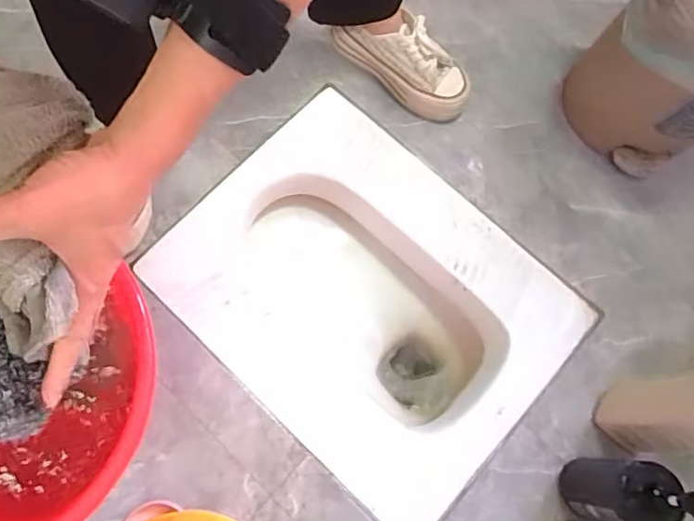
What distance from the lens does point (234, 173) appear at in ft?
2.792

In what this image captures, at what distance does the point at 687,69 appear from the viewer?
0.766 meters

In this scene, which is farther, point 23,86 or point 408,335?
point 408,335

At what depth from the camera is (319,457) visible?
2.526 ft

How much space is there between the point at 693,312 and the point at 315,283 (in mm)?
537

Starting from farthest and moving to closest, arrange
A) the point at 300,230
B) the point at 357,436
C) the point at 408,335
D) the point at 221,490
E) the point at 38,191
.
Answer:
the point at 408,335 → the point at 300,230 → the point at 357,436 → the point at 221,490 → the point at 38,191

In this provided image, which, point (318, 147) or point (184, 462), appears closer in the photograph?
point (184, 462)

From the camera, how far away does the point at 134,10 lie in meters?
0.241

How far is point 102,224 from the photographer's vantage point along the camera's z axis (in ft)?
0.874

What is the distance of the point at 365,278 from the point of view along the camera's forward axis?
3.148 ft

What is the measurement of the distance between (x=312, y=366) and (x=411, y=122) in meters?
0.411

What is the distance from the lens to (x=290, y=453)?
75.2 centimetres

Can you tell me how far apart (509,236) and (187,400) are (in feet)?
1.708

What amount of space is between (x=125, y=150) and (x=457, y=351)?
30.35 inches

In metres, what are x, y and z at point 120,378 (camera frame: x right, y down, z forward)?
(-0.230, 0.121, 0.565)

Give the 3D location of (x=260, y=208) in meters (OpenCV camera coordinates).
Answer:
(-0.132, -0.078, 0.865)

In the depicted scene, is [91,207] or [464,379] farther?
[464,379]

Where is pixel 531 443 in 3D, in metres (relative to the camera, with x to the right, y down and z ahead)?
(0.238, 0.240, 0.815)

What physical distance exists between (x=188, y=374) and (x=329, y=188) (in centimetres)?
34.1

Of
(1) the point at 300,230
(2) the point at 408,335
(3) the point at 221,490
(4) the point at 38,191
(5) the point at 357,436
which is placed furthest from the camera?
(2) the point at 408,335

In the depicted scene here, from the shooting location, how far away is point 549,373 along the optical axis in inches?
33.59

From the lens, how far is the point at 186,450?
0.737 meters

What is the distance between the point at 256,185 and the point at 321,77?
0.210 meters
